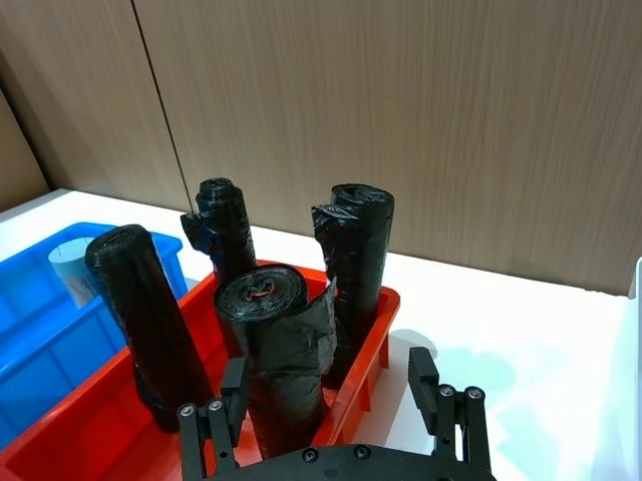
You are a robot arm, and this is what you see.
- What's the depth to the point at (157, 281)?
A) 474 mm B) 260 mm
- B
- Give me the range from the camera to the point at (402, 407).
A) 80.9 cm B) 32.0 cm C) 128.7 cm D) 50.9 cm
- B
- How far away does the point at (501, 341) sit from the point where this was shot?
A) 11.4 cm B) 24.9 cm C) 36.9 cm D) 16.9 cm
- C
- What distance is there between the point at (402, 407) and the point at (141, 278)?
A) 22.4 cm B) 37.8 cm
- A
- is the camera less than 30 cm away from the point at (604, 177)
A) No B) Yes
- A
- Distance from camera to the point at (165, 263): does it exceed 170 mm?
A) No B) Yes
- B
